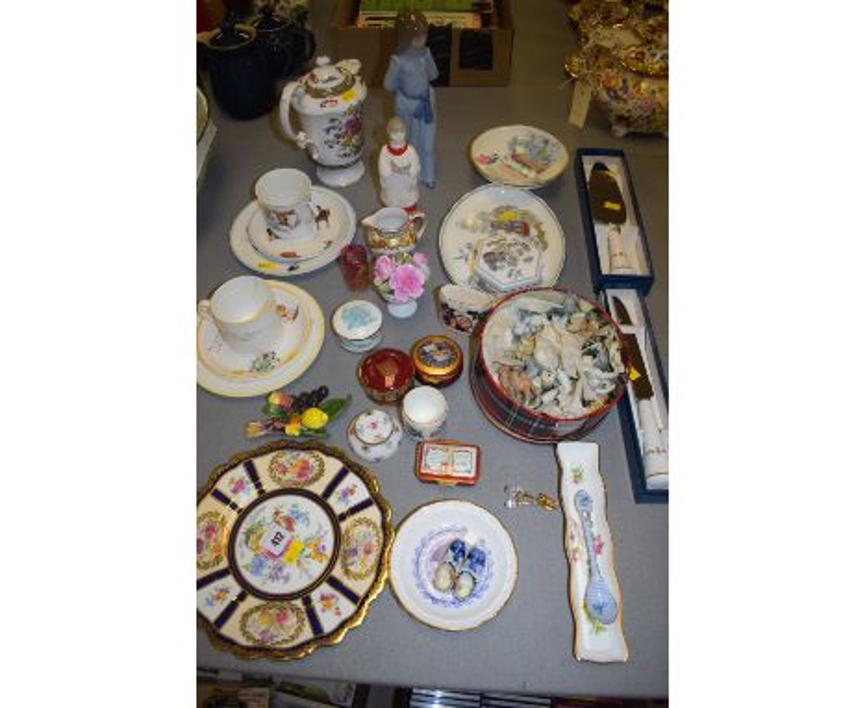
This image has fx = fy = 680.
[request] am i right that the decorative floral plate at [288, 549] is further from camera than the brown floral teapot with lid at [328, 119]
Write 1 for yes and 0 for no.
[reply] 0
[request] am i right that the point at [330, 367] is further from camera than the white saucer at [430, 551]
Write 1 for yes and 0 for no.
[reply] 1
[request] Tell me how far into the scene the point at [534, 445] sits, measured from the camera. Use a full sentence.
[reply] The camera is separated from the point at [534, 445] by 893mm.
